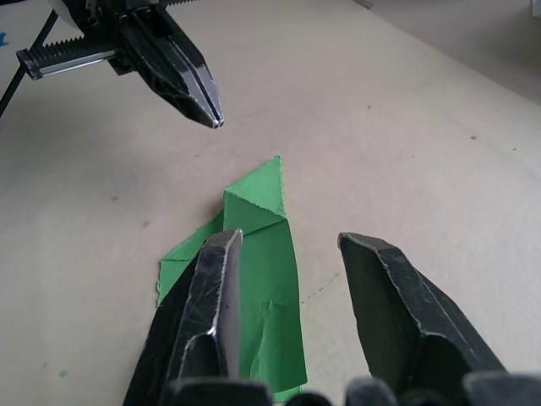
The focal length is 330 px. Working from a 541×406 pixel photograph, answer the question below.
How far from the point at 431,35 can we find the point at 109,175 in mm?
319

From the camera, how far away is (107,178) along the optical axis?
0.239m

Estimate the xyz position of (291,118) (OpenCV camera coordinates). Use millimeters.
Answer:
(16, -65, 262)

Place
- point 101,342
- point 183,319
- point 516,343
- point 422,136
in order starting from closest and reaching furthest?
point 183,319 < point 516,343 < point 101,342 < point 422,136

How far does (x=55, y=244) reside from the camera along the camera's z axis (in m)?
0.209

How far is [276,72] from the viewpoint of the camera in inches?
12.00

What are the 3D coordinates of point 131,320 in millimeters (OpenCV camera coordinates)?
(-74, 63, 175)

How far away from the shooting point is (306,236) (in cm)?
19.5

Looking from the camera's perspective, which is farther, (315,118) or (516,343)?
(315,118)

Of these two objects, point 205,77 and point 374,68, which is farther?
point 374,68

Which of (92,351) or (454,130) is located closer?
(92,351)

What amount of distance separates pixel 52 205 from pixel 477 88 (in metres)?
0.332

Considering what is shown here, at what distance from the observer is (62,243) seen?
209 mm

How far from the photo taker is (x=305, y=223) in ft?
0.659

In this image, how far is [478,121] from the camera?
23.8 centimetres

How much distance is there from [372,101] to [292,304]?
0.592 feet

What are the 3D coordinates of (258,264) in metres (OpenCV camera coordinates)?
(-0.007, 0.034, 0.180)

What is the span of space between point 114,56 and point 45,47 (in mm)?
34

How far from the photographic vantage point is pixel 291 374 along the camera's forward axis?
0.480 feet

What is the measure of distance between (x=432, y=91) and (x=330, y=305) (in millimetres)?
199

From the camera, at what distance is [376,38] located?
32.6 cm

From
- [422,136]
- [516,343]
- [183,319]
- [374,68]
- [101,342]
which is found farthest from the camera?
[374,68]

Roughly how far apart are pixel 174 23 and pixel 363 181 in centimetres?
14.6
